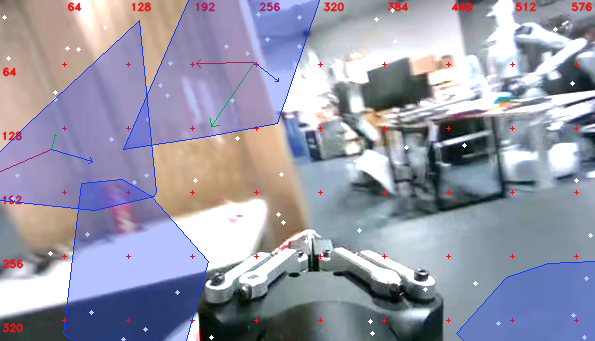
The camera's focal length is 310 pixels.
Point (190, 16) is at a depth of 1.25 m.
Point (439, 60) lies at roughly 6.46 m from the camera.
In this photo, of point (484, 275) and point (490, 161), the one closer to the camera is point (484, 275).
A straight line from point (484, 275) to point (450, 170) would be 3.45 m long.
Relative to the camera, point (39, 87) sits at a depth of 1.34 m.
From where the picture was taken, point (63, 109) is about 1.35 m away.
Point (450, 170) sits 3.49 m from the camera.
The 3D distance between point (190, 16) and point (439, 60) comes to 6.49 m.
